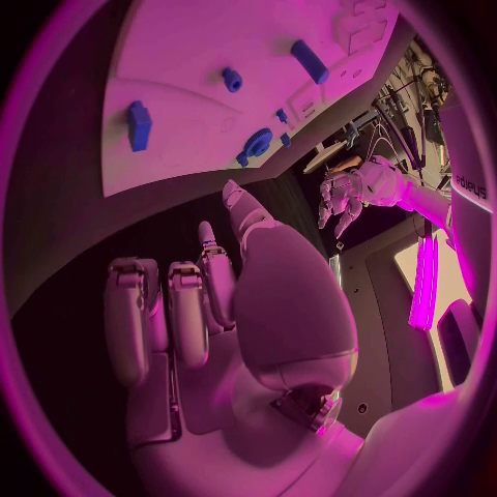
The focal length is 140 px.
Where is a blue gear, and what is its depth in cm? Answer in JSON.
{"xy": [259, 142], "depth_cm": 22.5}
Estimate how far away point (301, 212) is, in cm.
207.9
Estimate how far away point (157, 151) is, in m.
0.119
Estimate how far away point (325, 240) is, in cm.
264.8
